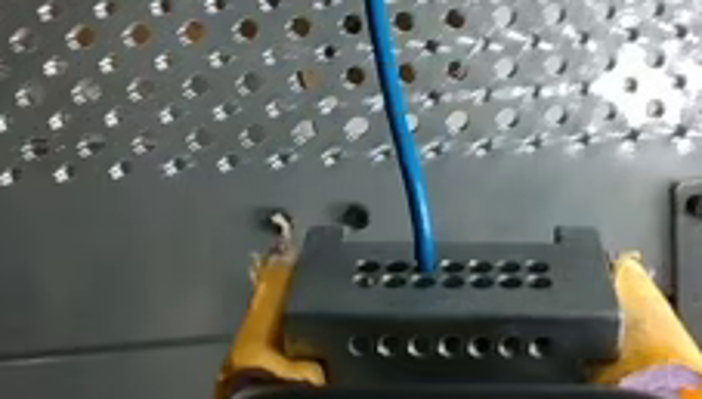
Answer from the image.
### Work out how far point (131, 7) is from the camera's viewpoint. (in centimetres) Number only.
35.4

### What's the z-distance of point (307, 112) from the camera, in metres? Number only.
0.362

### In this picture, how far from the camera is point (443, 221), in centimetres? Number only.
37.1

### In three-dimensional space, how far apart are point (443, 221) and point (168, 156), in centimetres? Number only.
11.0

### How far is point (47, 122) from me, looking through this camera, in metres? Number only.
0.361

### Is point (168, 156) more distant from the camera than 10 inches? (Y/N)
Y

